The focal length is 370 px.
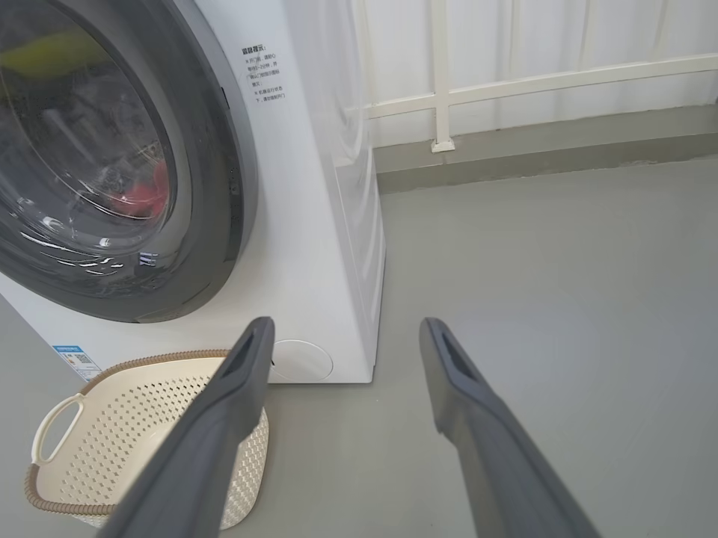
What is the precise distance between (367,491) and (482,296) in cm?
39.2

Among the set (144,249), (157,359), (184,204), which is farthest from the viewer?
(157,359)

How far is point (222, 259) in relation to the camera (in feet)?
1.234

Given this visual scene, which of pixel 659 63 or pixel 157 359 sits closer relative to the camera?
pixel 157 359

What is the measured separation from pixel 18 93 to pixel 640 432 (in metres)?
0.847

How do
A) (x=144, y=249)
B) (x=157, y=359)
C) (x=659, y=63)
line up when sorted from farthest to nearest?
(x=659, y=63) → (x=157, y=359) → (x=144, y=249)

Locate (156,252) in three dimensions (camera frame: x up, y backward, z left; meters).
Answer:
(0.019, -0.412, 0.236)

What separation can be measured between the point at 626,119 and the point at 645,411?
90.5 cm

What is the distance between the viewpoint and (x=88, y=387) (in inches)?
19.55

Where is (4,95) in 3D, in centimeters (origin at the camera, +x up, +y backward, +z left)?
(20.9, -39.5, 42.5)

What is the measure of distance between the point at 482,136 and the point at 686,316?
722mm

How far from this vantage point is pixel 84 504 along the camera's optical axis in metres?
0.446

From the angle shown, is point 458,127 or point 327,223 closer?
point 327,223

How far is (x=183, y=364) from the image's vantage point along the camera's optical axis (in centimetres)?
51.7

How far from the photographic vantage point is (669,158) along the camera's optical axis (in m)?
0.943

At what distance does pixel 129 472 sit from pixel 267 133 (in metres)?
0.532

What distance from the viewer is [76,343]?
22.68 inches

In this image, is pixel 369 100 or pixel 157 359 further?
pixel 369 100

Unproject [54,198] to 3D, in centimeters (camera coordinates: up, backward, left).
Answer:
(9.7, -46.7, 41.7)

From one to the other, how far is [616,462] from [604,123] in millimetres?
950

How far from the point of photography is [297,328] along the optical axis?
48.9 cm

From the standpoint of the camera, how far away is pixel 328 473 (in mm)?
471

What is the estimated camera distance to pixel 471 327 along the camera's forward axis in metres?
0.630
